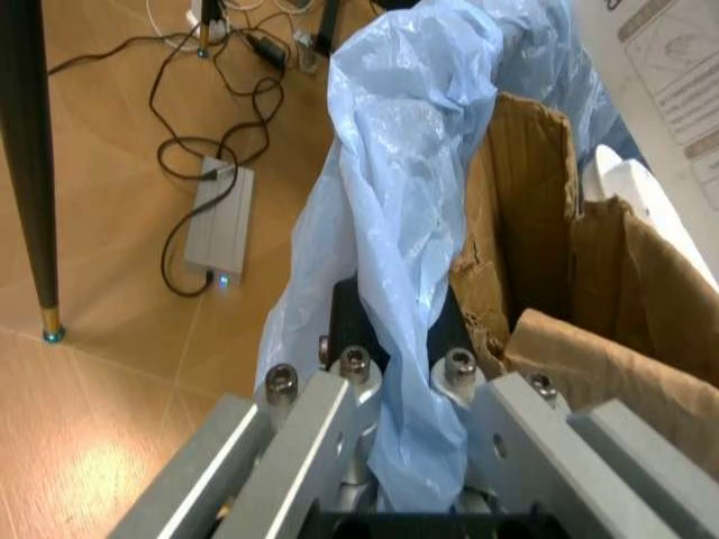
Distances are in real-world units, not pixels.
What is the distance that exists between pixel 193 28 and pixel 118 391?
89.1cm

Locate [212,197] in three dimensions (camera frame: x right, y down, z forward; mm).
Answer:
(-369, -144, 930)

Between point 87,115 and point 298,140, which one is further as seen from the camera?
point 298,140

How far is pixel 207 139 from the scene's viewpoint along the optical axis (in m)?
1.035

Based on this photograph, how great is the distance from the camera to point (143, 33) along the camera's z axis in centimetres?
108.7

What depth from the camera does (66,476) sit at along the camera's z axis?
64.9 centimetres

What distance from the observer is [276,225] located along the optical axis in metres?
1.019

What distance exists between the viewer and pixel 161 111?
1009 mm

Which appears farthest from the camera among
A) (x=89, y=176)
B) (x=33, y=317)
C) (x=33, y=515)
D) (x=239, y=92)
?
(x=239, y=92)

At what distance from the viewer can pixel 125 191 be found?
0.885m

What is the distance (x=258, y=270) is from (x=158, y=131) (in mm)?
402

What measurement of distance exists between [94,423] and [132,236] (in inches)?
12.77

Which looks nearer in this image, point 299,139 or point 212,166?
point 212,166

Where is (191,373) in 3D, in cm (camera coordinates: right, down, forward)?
(-36.1, 16.6, 79.2)

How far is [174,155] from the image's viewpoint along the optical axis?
0.976 m

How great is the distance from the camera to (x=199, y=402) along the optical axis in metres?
0.775

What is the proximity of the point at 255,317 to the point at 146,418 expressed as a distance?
277mm
